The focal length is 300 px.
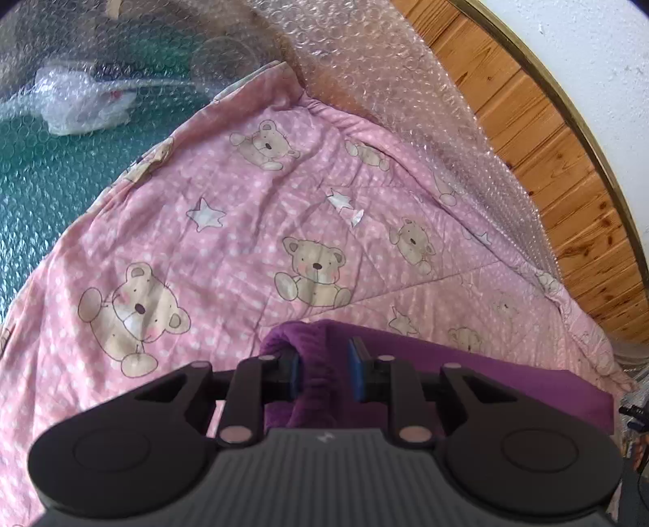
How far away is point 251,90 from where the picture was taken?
0.232 metres

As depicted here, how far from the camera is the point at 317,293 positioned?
0.214 metres

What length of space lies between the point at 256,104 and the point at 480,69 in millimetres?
238

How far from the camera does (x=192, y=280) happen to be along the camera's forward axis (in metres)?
0.170

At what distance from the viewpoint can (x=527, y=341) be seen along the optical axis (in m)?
0.339

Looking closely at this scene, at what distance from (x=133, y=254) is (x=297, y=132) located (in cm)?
19.7

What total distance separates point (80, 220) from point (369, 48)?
224mm

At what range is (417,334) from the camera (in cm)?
24.3

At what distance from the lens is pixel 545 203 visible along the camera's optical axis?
1.112 ft

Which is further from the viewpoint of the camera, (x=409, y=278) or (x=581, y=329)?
(x=581, y=329)

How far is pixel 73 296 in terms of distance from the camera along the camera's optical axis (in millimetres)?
123

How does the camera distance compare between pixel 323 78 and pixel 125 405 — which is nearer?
pixel 125 405

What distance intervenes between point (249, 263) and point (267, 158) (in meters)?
0.106

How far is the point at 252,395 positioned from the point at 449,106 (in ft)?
0.780

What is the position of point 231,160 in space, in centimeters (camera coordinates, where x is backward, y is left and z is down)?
(-22.7, 7.8, -9.4)

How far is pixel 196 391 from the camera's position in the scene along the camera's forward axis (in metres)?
0.075

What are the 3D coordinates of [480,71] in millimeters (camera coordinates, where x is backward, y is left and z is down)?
(-237, -165, -219)

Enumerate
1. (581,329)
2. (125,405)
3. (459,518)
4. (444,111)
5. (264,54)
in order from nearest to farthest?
(459,518) < (125,405) < (444,111) < (264,54) < (581,329)

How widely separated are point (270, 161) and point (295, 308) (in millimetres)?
133

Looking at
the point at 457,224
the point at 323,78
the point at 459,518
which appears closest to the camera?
the point at 459,518

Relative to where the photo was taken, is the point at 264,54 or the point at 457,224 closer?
the point at 264,54

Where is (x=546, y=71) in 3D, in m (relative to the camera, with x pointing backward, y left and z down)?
(-0.209, -0.246, -0.228)

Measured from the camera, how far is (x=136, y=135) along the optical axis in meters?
0.200
